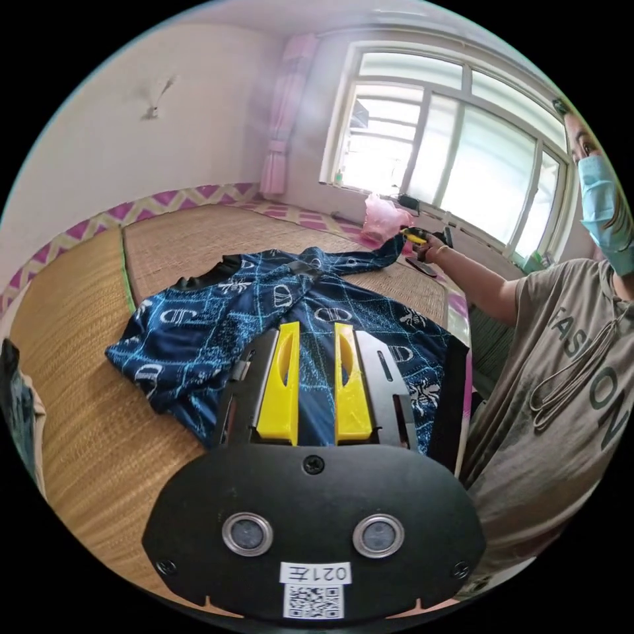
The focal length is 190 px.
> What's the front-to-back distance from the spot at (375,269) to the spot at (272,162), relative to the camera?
Roughly 948 mm
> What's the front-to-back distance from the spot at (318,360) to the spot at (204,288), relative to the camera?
Roughly 121 mm
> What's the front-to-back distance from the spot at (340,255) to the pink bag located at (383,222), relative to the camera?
Roughly 485 mm
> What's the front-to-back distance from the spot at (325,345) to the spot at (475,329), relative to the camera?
Roughly 1138 mm
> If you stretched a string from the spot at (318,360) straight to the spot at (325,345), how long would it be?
Roughly 57 mm
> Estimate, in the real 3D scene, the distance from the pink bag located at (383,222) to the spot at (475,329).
Roughly 1545 mm
